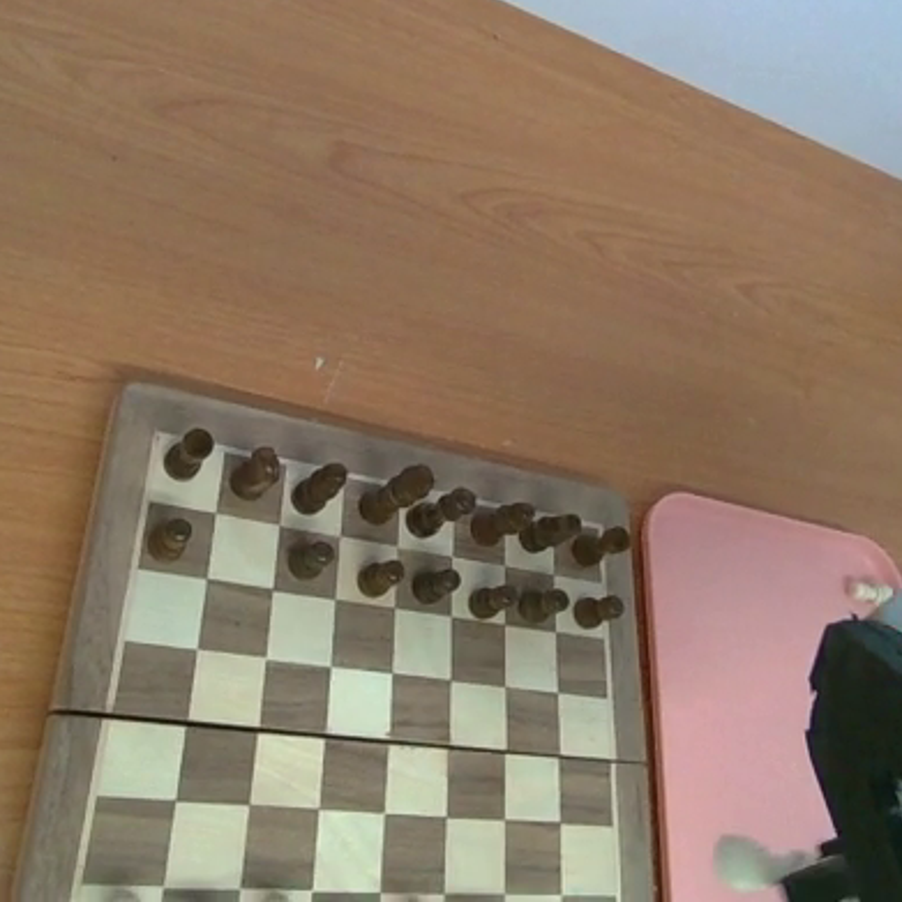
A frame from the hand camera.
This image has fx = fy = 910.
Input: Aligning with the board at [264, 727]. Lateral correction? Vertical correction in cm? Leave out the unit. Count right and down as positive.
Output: -5.5, +23.2
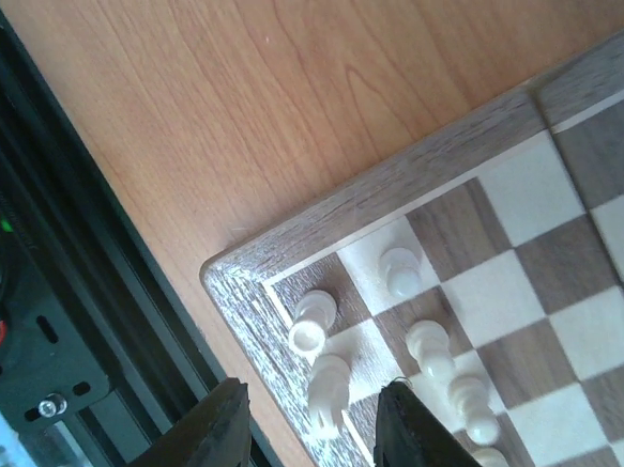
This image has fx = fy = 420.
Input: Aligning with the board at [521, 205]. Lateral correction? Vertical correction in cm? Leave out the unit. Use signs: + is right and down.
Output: +7.5, -2.2
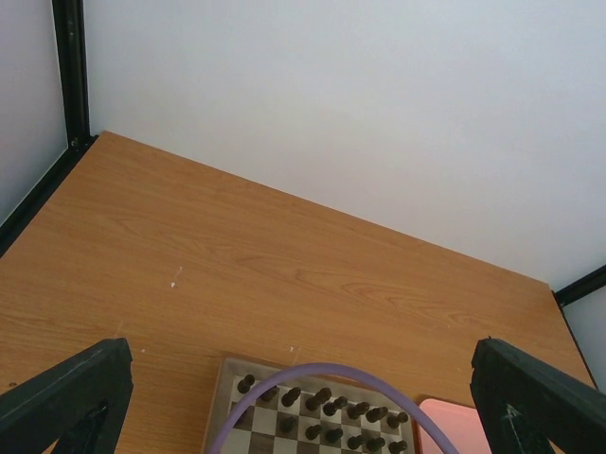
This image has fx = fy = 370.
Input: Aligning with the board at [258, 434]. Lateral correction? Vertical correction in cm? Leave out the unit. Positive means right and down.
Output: -5.3, +34.8
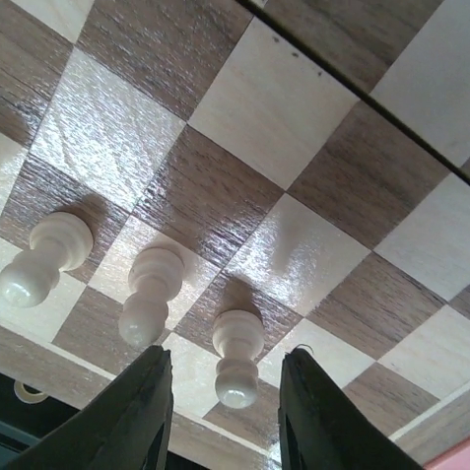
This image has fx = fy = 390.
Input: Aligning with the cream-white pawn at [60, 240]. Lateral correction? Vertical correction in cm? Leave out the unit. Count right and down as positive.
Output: -4.5, -2.6
